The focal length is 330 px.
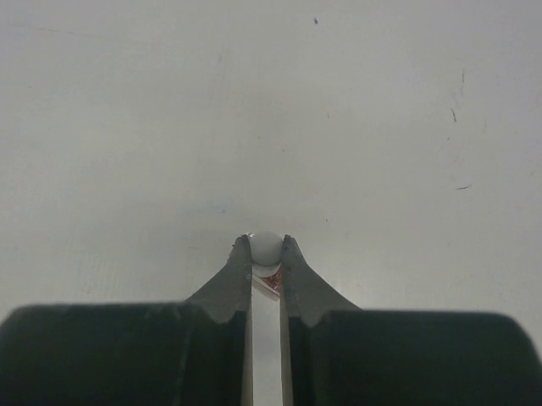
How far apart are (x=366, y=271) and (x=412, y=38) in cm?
22.5

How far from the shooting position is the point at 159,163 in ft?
0.872

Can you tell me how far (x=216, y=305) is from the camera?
7.8cm

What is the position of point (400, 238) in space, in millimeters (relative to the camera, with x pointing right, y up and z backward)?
(105, -26, -268)

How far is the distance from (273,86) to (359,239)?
5.92 inches

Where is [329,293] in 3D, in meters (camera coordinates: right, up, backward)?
(0.015, -0.023, -0.086)

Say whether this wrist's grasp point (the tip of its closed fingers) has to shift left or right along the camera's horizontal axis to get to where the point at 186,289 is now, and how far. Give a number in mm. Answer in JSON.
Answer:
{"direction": "left", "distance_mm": 63}

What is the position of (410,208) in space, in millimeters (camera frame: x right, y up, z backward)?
(115, -1, -274)

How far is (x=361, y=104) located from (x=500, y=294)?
0.195 metres

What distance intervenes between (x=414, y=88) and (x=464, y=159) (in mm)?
78

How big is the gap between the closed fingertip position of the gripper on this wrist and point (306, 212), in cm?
12.1

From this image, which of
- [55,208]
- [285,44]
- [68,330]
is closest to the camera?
[68,330]

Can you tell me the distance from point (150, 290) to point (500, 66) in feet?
1.216

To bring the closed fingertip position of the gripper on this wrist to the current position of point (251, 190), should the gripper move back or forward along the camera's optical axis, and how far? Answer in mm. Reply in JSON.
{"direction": "forward", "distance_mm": 118}

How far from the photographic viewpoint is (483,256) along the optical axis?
27.0cm

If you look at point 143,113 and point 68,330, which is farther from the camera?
point 143,113

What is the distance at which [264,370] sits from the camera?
239mm

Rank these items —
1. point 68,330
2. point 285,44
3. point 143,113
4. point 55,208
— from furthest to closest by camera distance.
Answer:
point 285,44 > point 143,113 > point 55,208 > point 68,330

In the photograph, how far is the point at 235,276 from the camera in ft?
0.325

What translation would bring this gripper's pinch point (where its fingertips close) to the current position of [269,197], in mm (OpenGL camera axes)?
(0, 26, -118)

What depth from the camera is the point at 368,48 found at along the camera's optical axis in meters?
0.304

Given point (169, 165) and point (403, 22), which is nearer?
point (169, 165)

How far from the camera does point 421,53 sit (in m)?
0.307

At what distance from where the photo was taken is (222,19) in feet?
0.977

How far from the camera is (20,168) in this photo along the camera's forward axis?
0.257 m

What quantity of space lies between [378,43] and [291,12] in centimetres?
8.6
